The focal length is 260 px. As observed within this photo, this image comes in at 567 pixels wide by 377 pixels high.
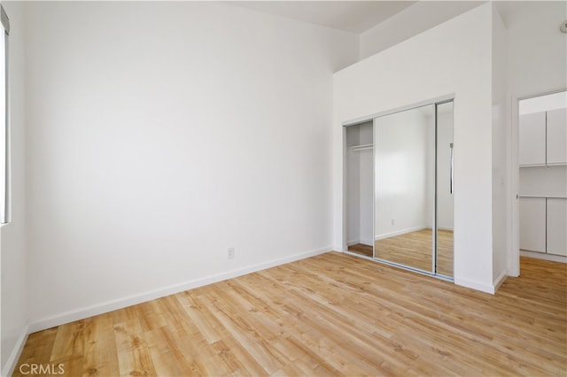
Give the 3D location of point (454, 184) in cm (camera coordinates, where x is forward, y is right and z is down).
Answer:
(288, 186, -4)

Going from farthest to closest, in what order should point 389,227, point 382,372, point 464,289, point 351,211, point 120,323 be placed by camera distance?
1. point 351,211
2. point 389,227
3. point 464,289
4. point 120,323
5. point 382,372

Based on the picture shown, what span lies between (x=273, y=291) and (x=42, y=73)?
2.79m

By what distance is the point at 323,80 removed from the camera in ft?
13.4

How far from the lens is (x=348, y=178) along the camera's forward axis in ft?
14.3

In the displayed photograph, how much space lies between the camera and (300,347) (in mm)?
1822

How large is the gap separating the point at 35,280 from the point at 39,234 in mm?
369

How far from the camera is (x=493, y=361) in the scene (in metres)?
1.65

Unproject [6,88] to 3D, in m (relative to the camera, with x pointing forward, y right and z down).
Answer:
(1.70, -1.78, -0.64)

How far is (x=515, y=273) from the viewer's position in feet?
10.2

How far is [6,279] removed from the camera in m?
1.59

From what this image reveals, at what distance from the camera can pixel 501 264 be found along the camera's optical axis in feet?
9.72

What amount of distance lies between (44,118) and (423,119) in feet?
12.4

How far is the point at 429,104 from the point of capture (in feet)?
10.1

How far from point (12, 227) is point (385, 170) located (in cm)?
378

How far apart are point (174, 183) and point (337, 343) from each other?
6.92 feet

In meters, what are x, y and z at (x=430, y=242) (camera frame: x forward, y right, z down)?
(3.21, 1.79, 0.66)

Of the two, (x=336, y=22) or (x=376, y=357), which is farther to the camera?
(x=336, y=22)

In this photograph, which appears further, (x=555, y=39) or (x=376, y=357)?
(x=555, y=39)

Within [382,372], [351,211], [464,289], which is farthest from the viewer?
[351,211]

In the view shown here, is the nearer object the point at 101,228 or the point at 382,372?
the point at 382,372

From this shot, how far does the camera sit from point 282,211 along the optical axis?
364 centimetres

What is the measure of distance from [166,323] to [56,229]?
1.21 meters
